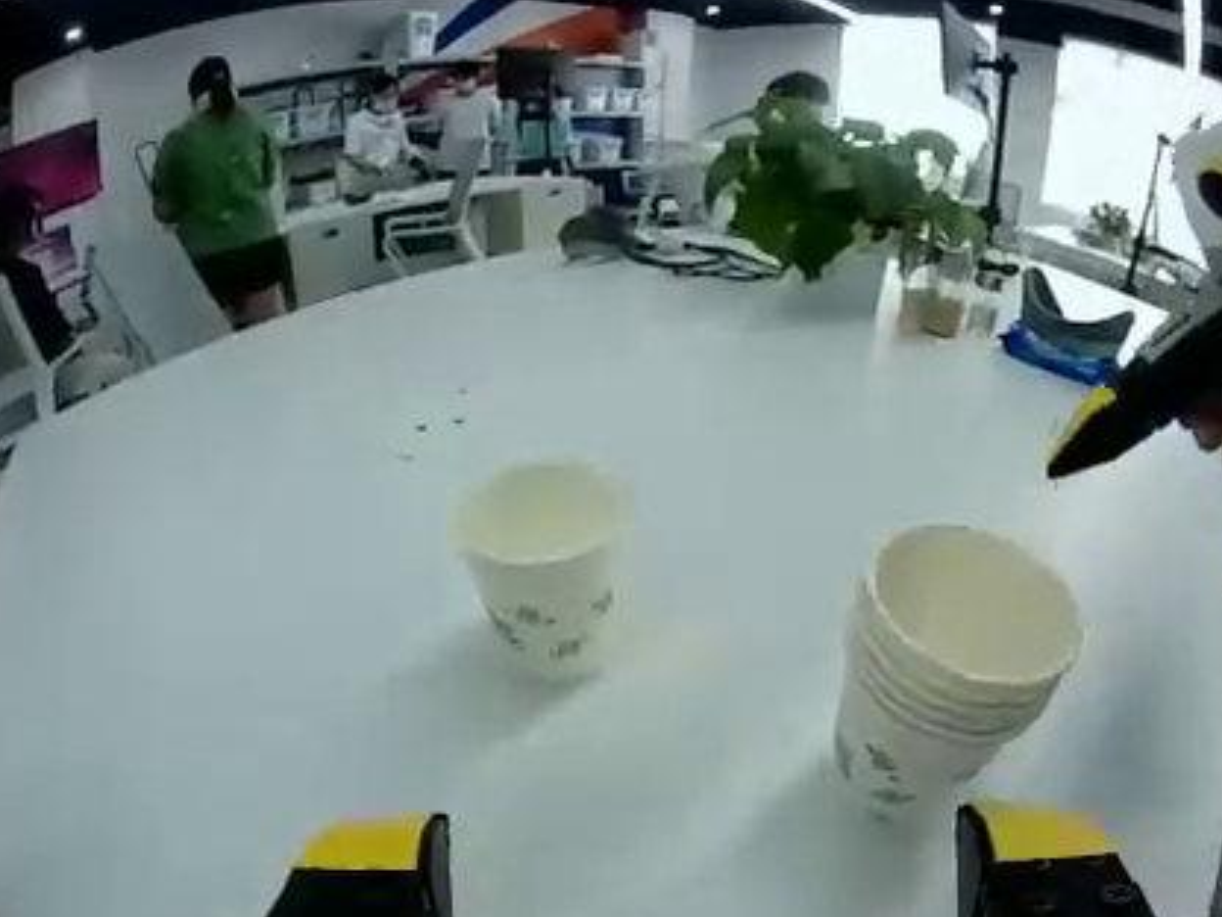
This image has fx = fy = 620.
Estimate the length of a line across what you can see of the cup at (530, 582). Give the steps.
Actual span: about 9.5 cm
Opposite edges: (518, 669), (549, 463)
Apparent span = sqrt((549 - 518)^2 + (669 - 463)^2) = 208 px
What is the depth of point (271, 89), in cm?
302.6
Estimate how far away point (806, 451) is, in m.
0.475
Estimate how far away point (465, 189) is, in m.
2.104
